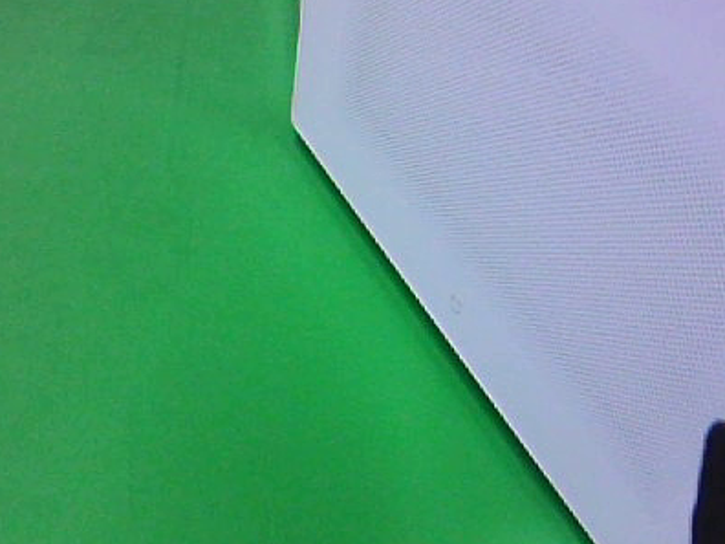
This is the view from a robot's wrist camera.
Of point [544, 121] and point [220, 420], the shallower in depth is point [544, 121].
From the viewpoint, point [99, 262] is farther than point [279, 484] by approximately 7.4 centimetres.
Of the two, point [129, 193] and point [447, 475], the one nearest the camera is point [447, 475].
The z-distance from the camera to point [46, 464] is 38.6 centimetres.
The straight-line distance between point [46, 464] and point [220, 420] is 7.5 centimetres.
